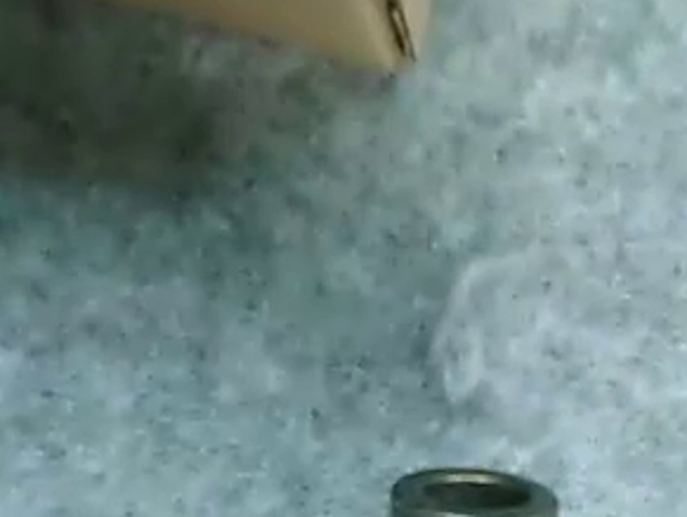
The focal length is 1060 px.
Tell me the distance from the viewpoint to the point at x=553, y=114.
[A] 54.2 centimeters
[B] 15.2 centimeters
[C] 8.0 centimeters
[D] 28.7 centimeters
B
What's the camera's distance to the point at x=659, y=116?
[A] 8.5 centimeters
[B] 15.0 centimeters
B
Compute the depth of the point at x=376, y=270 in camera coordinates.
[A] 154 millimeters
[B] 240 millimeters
A
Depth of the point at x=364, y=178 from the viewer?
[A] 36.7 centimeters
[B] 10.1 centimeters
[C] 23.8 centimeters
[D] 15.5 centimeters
D
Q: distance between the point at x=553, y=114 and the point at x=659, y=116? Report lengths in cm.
1.5 centimeters.
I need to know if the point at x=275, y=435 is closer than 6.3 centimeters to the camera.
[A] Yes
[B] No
B
